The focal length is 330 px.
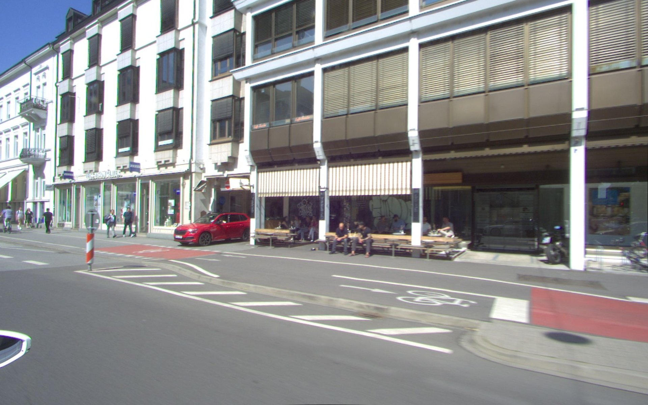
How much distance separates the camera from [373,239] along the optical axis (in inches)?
502

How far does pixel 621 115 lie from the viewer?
28.9 ft

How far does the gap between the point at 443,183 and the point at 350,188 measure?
157 inches

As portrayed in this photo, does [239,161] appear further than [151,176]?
No

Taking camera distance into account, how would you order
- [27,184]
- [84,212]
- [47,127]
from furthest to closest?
[27,184], [47,127], [84,212]

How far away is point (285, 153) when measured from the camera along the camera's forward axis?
14655 mm

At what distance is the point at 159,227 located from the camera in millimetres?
19656

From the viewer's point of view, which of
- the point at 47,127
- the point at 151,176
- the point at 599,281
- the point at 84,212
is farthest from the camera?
the point at 47,127

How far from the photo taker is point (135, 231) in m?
20.7

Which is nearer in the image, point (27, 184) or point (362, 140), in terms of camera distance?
point (362, 140)

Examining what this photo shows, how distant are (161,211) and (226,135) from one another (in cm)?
870

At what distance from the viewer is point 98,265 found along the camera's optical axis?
940 centimetres

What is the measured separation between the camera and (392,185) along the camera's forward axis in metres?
12.6

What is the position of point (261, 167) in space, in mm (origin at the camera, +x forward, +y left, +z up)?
(15989, 3063, 1902)

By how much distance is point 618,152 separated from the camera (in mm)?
10992

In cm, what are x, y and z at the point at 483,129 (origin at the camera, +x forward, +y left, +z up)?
(1048, -503, 242)

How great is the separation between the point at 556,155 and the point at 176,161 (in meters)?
18.1

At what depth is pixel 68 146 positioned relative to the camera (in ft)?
85.3

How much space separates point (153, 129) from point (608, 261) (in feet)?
75.1

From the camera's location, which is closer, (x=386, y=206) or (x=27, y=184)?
(x=386, y=206)

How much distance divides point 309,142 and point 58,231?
65.5ft

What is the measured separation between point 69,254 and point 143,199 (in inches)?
366

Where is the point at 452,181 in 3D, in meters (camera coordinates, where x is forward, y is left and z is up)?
(13.78, -5.33, 1.09)
